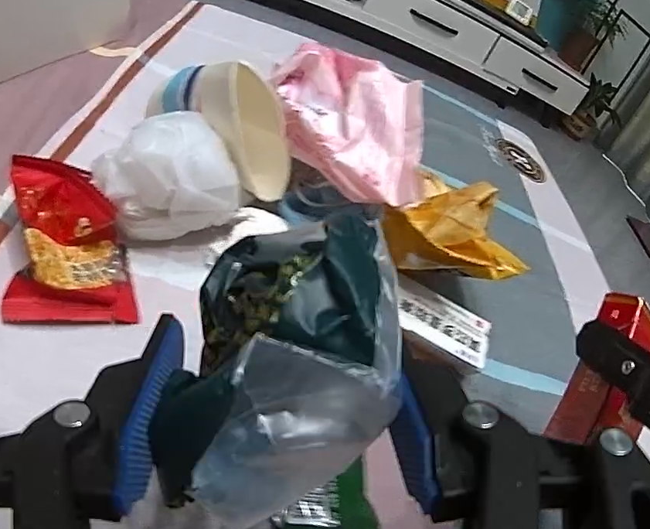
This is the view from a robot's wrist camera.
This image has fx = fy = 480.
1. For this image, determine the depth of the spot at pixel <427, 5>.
Roughly 69.1 in from the viewpoint.
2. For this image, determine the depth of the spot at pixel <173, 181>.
Roughly 8.8 in from the viewpoint.
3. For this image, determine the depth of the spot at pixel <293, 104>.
Roughly 10.5 in from the viewpoint.
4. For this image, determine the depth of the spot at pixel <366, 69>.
Roughly 10.6 in from the viewpoint.
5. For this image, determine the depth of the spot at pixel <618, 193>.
Roughly 85.8 in from the viewpoint.
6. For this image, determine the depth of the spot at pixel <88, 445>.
Roughly 2.7 in from the viewpoint.
